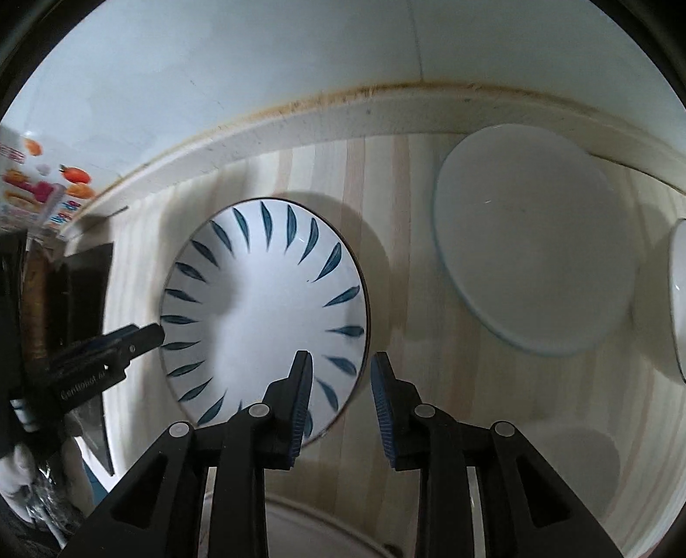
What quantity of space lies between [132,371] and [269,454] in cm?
30.5

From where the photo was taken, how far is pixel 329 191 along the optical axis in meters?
0.204

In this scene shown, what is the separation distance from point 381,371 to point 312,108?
19.7 centimetres

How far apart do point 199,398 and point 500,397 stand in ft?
0.738

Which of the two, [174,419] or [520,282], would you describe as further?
[174,419]

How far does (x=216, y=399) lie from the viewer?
0.187 m

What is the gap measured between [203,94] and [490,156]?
22.1cm

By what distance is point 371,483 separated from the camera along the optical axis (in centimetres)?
14.8

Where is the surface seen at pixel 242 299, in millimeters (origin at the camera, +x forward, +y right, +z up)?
(206, -81, -16)

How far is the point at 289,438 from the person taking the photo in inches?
2.54

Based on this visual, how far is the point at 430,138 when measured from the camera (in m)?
0.191

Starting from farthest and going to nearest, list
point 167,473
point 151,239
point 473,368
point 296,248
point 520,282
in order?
point 151,239 > point 296,248 > point 473,368 > point 520,282 > point 167,473

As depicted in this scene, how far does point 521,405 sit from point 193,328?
0.263 m

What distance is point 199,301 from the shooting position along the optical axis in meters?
0.212

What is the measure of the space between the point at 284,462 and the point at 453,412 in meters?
0.128

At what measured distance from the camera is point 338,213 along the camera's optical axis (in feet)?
0.650

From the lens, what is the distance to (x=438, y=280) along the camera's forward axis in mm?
168

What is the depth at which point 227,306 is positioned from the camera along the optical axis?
0.684 ft

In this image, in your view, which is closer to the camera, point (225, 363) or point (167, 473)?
point (167, 473)

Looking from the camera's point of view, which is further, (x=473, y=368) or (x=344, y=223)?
(x=344, y=223)

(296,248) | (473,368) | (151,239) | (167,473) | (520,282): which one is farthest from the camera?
(151,239)

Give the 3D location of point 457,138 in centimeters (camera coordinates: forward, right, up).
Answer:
(18.6, 9.4, 11.8)

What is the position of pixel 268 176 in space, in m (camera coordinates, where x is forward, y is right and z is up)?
(0.226, -0.067, 0.093)
